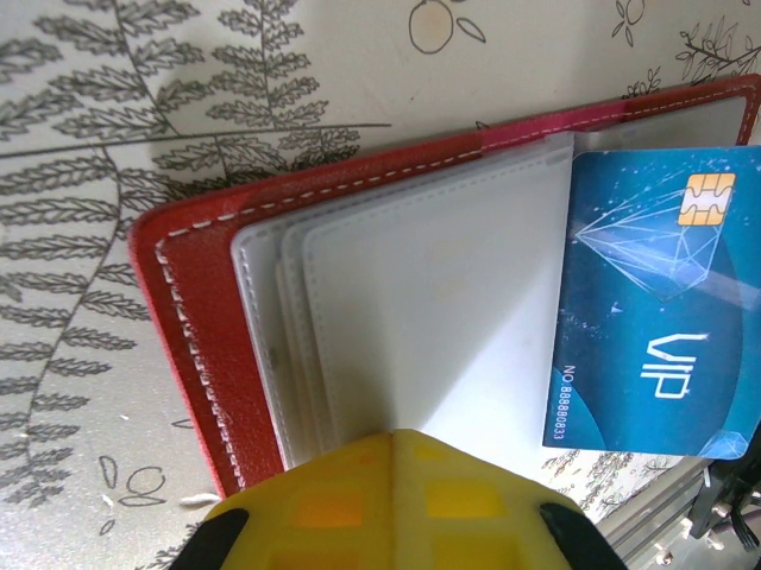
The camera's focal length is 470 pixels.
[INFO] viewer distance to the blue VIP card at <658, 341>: 10 cm
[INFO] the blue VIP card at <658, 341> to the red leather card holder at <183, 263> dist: 10 cm
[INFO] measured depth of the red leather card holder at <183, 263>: 6 cm
